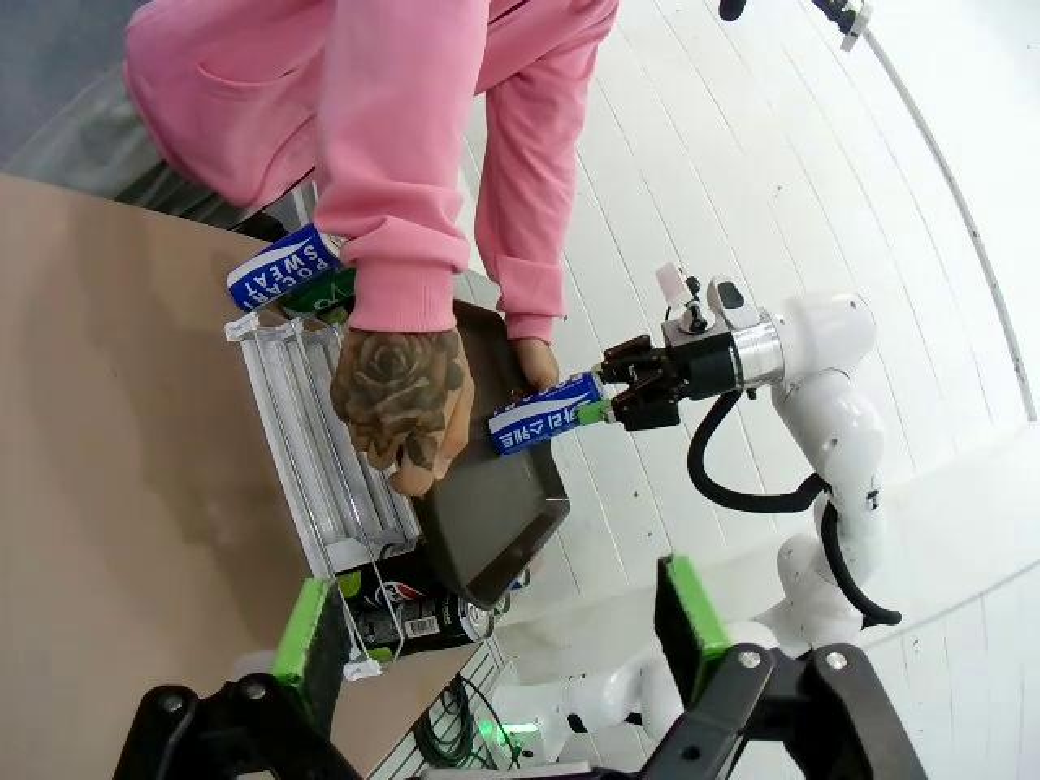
Operator: If you stretched a string from the tray seen at (488, 514) straight to the can seen at (545, 418), how long would it be (meters)? Number only.
Robot: 0.121
Operator: The can: how long (meters)? Number only.
Robot: 0.132
Operator: I'd like to know the width of the can. Use meters. Number only.
Robot: 0.050
